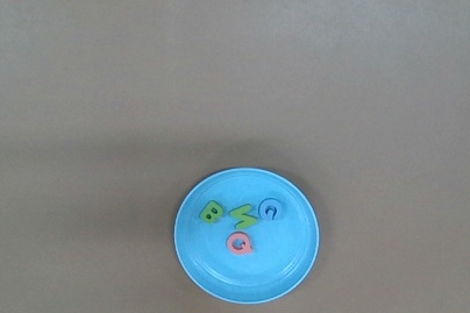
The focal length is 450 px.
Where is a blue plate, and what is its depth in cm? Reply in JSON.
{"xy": [246, 223], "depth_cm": 62.5}
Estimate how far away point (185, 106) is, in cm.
60.5
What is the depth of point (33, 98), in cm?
61.1
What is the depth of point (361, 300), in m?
0.653
